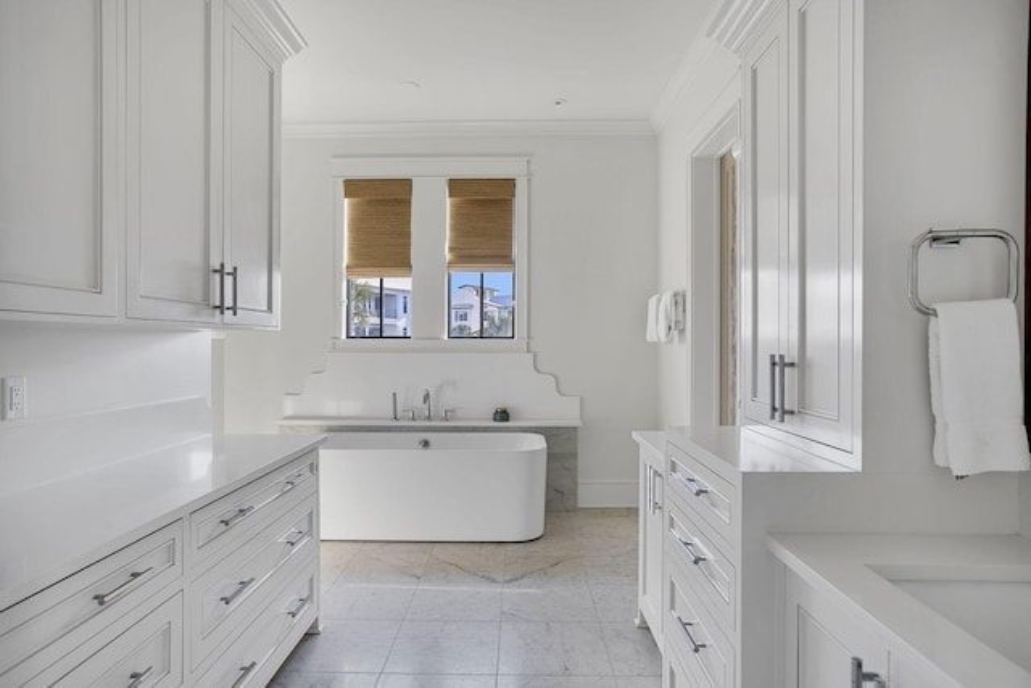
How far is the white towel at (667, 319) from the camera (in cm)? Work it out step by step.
Edge pixels: (669, 291), (667, 342)
Actual span ≈ 33.3 cm
Apparent span = √((669 − 667)² + (342 − 291)²) = 51 px
Focal length ≈ 640 px
Depth = focal length × actual span / apparent span = 640 × 33.3 / 51 = 417.9 cm
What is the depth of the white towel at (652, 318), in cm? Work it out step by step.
Edge pixels: (654, 294), (651, 342)
Actual span ≈ 34.0 cm
Apparent span = √((654 − 651)² + (342 − 294)²) = 48 px
Depth = focal length × actual span / apparent span = 640 × 34.0 / 48 = 453.3 cm
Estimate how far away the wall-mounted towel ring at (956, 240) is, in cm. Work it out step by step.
Edge pixels: (907, 272), (1020, 272)
Actual span ≈ 24.1 cm
Apparent span = 1020 − 907 = 113 px
Depth = focal length × actual span / apparent span = 640 × 24.1 / 113 = 136.5 cm
